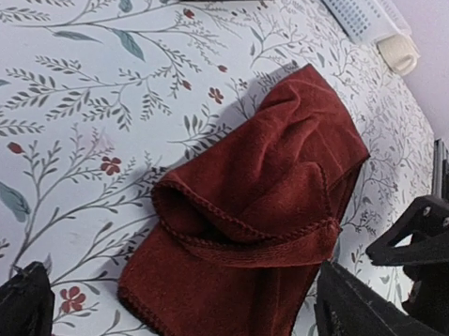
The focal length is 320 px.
The separation between the fingertips and the red towel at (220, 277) measures 120 millimetres.
